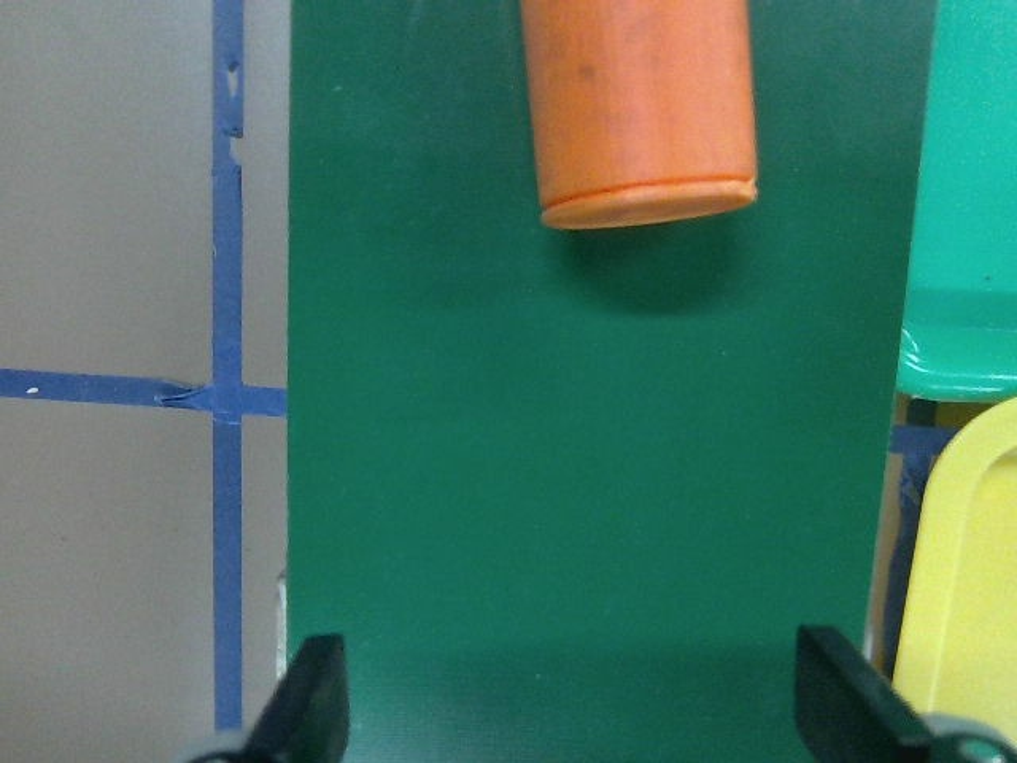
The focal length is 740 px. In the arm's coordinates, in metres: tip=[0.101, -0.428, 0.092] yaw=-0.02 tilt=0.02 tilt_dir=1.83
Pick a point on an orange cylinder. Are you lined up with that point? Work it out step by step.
Orange cylinder: at (641, 83)
Spot straight below the gripper: (559, 598)
Offset right in the picture ≈ 0.015 m
Offset up in the picture ≈ 0.114 m
Picture right, in the arm's axes = (cos(yaw), sin(yaw)) = (cos(-0.02), sin(-0.02)) = (1.000, -0.020)
Picture up, in the arm's axes = (-sin(yaw), cos(yaw)) = (0.020, 1.000)
Move = offset right × picture right + offset up × picture up = 0.015 × (1.000, -0.020) + 0.114 × (0.020, 1.000) = (0.017, 0.114) m
Target = tip + move = (0.101, -0.428) + (0.017, 0.114) = (0.118, -0.314) m
Length of the move = √(0.017² + 0.114²) = 0.115 m
Lined up (within 0.02 m)? 0.115 ≥ 0.02, so no
